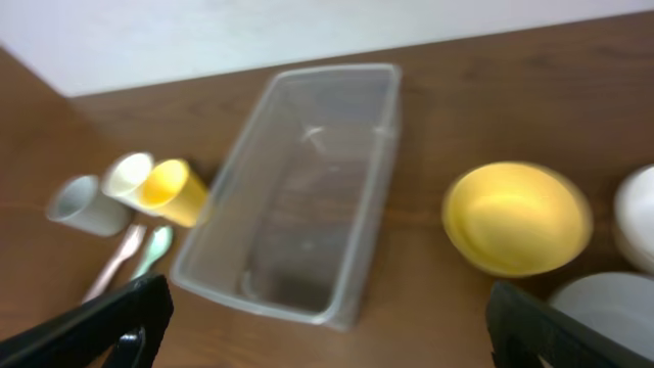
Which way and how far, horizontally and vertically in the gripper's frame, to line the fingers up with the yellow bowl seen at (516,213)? Move 20.6cm right and 10.7cm down.
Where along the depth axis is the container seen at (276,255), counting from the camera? I'd say 42.6cm.
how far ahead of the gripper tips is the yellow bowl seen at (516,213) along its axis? Estimated 24.0cm.
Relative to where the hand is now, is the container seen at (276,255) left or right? Pretty sure it's left.
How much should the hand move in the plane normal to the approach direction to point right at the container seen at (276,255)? Go 6.3cm left and 19.0cm down.
